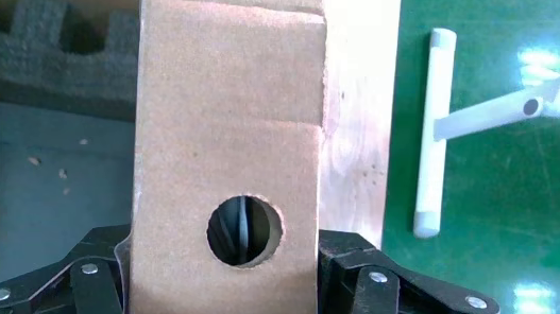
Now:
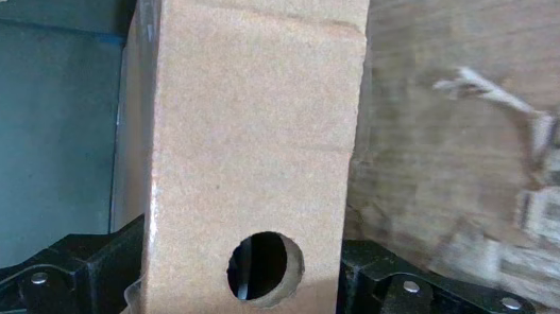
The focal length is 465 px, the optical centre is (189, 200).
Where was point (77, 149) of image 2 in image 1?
[117, 225]
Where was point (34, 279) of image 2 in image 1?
on the gripper
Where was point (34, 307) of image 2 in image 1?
on the gripper
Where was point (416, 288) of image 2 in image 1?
on the gripper
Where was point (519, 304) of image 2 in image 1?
on the gripper
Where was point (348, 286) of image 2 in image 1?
on the gripper
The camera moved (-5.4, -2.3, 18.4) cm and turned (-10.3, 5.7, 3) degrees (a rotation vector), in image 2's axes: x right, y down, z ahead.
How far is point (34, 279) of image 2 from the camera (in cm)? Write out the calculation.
In image 1: it moves with the camera, so can't triangulate
Estimated depth ≈ 10.7 cm
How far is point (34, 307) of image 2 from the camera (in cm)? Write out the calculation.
In image 1: it moves with the camera, so can't triangulate
Estimated depth ≈ 9.8 cm
